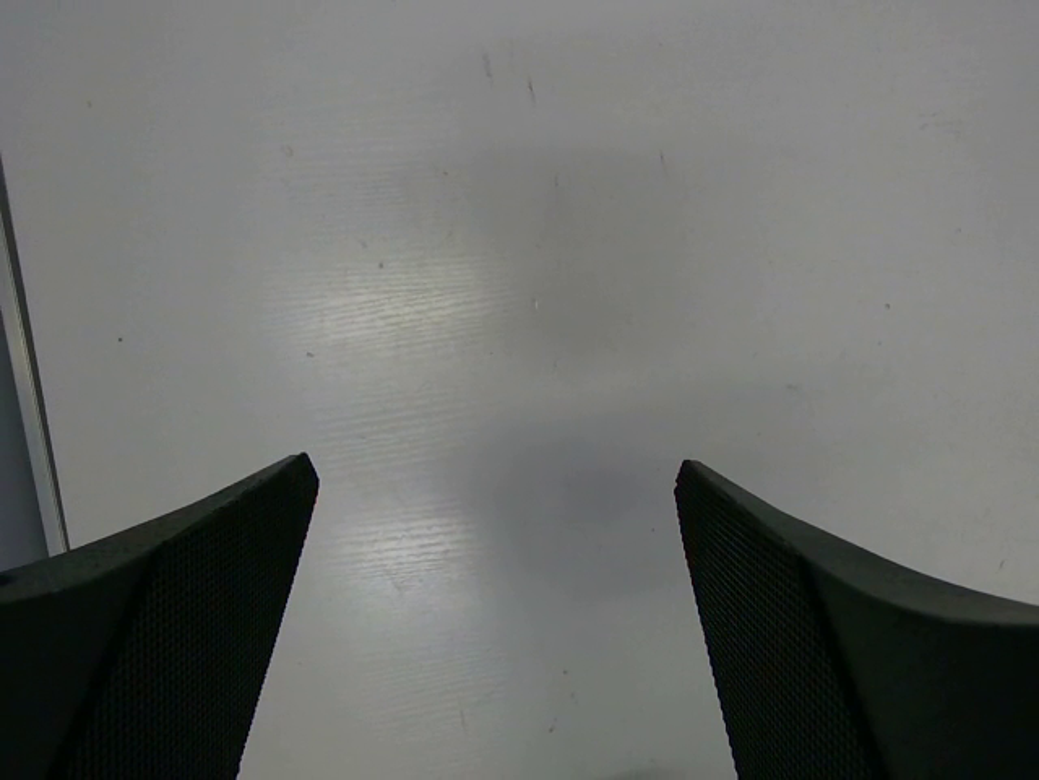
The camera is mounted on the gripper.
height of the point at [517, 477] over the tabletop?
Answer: 0.0 cm
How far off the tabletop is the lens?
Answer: 36.9 cm
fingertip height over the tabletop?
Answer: 22.0 cm
